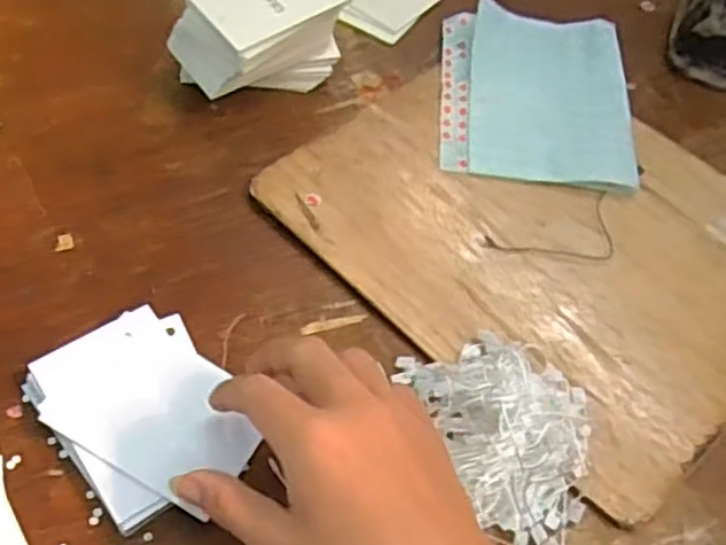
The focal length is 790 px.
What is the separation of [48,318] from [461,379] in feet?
0.75

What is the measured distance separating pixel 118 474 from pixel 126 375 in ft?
0.18

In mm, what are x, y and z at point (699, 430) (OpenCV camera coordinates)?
(171, 83, 437)

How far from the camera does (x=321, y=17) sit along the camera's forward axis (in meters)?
0.52

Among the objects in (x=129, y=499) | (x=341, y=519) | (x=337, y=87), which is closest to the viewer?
(x=341, y=519)

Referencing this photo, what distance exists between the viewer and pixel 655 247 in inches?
20.03

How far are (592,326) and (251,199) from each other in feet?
0.69

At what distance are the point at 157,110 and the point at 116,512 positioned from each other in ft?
0.92

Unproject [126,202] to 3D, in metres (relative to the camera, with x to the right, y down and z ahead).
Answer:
(-0.147, -0.043, 0.475)

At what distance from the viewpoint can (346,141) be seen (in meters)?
0.53

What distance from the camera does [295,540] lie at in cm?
29.5

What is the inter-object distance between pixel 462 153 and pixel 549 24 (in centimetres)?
14.0

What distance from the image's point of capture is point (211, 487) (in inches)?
12.59

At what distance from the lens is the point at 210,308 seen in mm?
441

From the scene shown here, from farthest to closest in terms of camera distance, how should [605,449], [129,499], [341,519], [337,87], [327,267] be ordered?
[337,87], [327,267], [605,449], [129,499], [341,519]

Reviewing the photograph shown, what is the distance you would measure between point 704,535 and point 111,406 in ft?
0.98

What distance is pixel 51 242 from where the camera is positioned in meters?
0.45

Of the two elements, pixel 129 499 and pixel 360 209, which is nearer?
pixel 129 499

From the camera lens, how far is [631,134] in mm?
556

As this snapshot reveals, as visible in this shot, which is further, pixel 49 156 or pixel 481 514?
pixel 49 156

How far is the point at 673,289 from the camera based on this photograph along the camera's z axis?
495 millimetres

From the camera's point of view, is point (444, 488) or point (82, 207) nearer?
point (444, 488)

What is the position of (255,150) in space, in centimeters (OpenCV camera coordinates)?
(-7.2, -7.9, 51.3)
